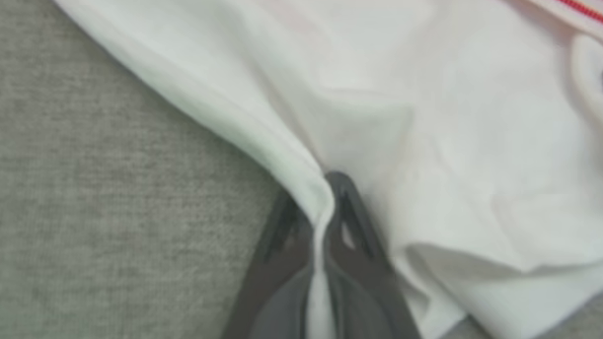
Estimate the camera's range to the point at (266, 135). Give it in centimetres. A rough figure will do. Looks like 9 centimetres.
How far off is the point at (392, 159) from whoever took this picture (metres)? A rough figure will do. It's about 0.09 metres away.
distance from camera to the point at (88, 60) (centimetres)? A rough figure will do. Maybe 10 centimetres.
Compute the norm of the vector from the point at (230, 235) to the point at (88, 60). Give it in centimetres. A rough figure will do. They're about 5 centimetres apart.
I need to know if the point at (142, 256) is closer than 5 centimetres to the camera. Nope.
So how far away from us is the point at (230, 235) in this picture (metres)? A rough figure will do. That's 0.09 metres.
